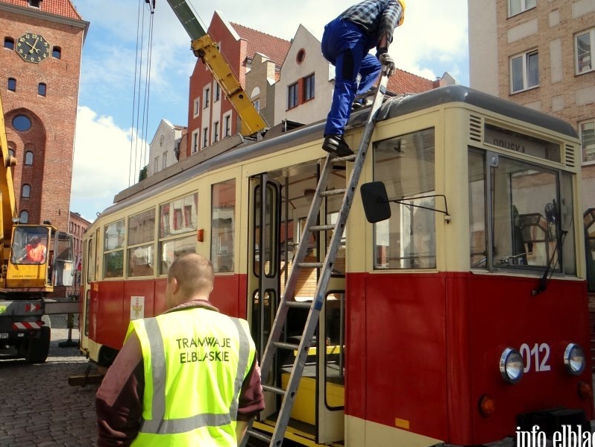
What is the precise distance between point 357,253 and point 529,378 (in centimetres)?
140

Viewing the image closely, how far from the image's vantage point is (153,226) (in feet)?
24.0

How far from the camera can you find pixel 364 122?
4.33 metres

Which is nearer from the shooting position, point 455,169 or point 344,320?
point 455,169

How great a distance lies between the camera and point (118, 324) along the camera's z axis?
27.9 ft

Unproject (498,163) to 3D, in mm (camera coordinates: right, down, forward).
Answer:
(1358, -403, 3994)

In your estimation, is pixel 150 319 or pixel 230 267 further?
pixel 230 267

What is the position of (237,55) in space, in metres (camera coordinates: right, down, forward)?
(-3.37, -9.41, 33.09)

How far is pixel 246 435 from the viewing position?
432cm

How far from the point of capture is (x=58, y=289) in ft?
115

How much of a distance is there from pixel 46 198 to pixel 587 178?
1546 inches

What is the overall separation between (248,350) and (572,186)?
3.22 metres

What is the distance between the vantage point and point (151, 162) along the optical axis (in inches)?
1819

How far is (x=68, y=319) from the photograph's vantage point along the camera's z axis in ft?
50.7

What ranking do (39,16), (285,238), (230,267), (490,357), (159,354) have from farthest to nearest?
(39,16) → (285,238) → (230,267) → (490,357) → (159,354)

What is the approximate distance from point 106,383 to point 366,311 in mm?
2324

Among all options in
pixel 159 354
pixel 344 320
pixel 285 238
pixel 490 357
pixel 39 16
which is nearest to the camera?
pixel 159 354

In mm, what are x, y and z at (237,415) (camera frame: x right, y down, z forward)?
(-248, 792, 2457)

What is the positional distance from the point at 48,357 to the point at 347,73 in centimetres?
1149

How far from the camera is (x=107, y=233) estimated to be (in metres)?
9.57

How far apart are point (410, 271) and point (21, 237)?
502 inches

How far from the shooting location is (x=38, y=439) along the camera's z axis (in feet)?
20.9

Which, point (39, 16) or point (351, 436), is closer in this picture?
point (351, 436)
